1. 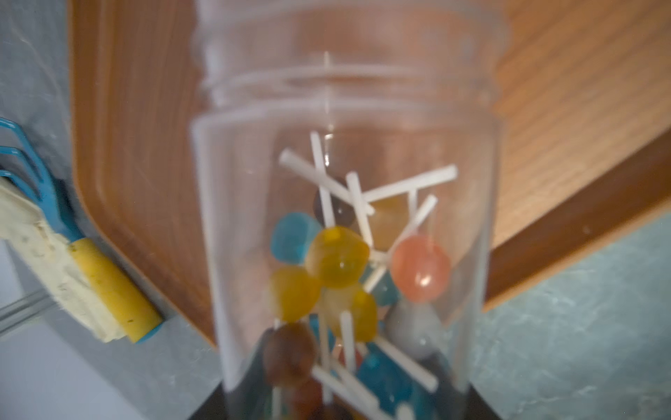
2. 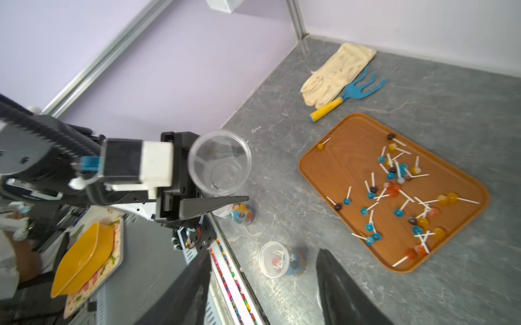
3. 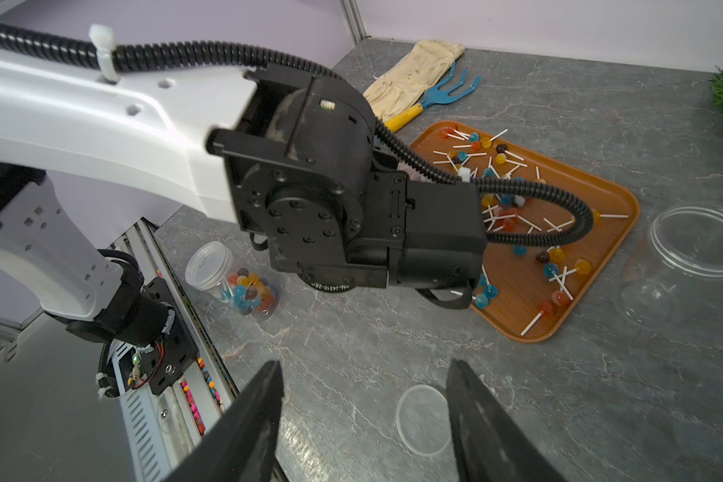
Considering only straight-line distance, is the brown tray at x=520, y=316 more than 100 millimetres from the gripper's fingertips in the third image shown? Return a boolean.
true

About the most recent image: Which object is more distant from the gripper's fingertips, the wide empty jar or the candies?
candies

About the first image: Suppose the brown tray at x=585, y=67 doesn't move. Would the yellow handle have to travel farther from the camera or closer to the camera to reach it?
closer

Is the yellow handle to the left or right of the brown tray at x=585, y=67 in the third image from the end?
left

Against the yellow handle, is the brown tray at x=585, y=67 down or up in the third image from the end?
up

